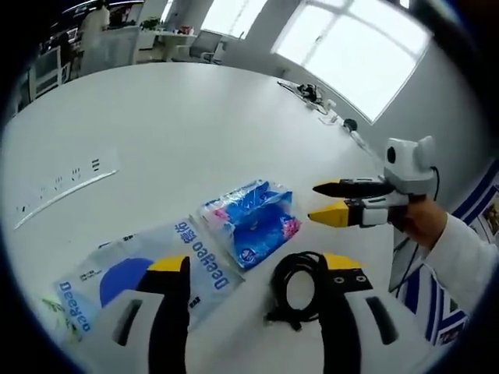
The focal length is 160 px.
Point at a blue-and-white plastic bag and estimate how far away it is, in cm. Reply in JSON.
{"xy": [252, 220], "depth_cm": 21.0}
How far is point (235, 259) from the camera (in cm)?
18.1
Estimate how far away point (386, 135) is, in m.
1.347
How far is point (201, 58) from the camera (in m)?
1.749
